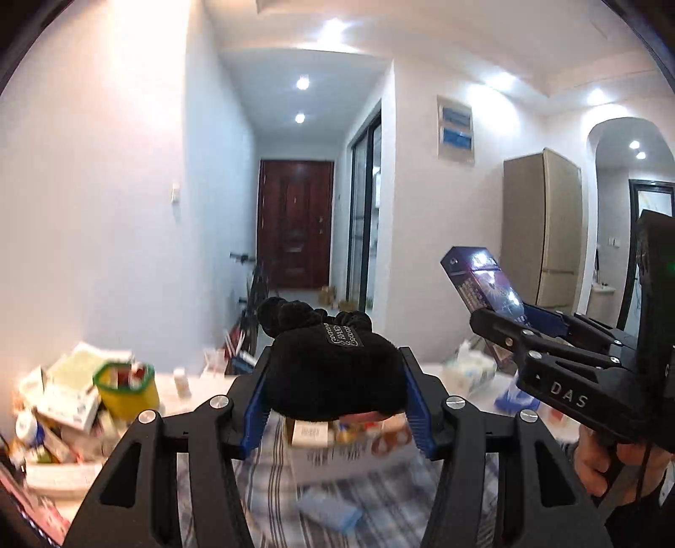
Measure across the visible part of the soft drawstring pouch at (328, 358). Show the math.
True span ≈ 5.3 cm
Endpoints: (268, 360), (402, 357)
Apparent span = √((402 − 268)² + (360 − 357)²) = 134 px
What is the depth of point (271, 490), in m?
0.28
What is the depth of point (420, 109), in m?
1.42
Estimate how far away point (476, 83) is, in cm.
139.7
